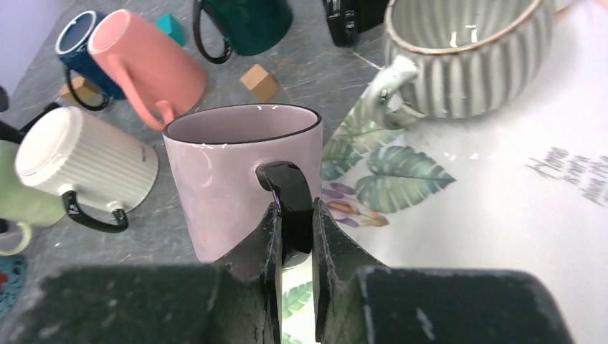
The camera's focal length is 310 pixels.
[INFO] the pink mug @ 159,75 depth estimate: 33 cm
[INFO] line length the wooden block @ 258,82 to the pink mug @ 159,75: 11 cm
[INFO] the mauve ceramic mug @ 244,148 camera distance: 14 cm
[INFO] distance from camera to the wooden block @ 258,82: 31 cm
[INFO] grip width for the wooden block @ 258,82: 3 cm
